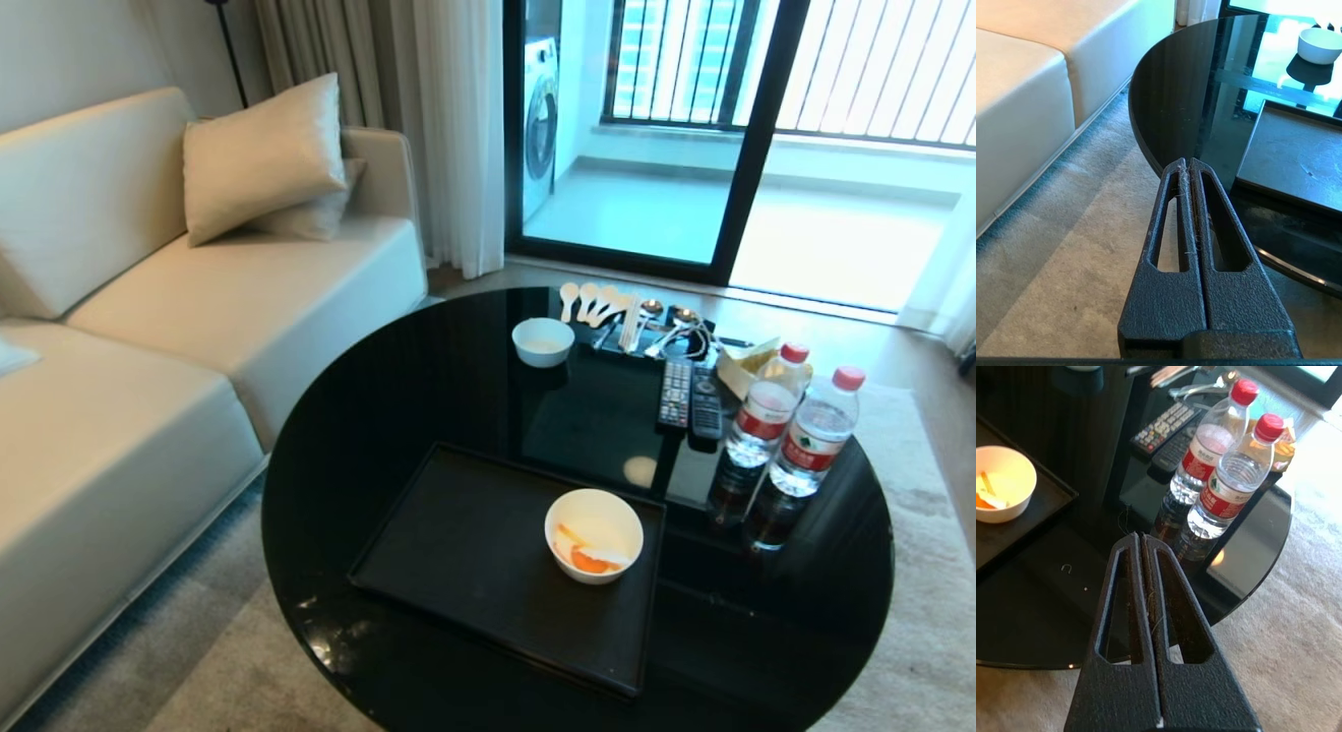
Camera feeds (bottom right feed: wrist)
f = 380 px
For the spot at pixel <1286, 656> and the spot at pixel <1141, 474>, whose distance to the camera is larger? The spot at pixel <1286, 656>
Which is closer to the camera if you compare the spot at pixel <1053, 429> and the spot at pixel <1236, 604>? The spot at pixel <1236, 604>
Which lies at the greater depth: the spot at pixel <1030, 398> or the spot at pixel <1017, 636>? The spot at pixel <1030, 398>
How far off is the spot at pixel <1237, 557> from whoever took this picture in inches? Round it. 24 inches
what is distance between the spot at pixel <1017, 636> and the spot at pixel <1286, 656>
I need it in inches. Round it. 33 inches
